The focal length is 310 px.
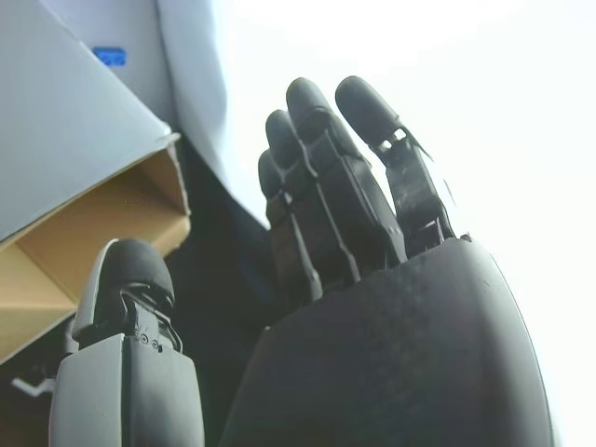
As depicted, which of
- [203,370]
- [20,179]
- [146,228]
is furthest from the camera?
[203,370]

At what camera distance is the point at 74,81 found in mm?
181

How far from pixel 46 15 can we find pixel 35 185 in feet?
0.37

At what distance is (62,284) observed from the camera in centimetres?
29.8

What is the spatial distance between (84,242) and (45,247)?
34 millimetres

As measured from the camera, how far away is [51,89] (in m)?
0.17

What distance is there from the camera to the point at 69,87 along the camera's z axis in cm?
17.9

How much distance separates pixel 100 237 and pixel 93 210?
0.105 feet

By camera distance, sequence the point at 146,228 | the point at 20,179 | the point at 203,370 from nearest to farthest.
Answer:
the point at 20,179 < the point at 146,228 < the point at 203,370

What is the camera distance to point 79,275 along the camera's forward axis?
30.6cm

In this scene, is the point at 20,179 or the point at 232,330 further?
the point at 232,330

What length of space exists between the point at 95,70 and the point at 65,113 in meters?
0.04

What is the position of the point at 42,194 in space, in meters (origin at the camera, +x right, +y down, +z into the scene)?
(-0.146, -0.023, 0.160)

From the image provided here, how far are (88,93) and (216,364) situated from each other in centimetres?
83.0

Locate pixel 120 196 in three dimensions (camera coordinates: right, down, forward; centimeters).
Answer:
(-22.4, -4.7, 34.6)

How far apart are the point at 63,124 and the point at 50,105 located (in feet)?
0.04

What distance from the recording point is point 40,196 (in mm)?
159

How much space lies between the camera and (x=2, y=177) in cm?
15.6

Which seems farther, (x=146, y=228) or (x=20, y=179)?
(x=146, y=228)

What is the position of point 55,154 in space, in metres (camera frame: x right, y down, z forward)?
(-0.146, -0.046, 0.168)

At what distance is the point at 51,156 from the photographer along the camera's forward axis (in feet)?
0.55

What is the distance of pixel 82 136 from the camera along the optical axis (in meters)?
0.18
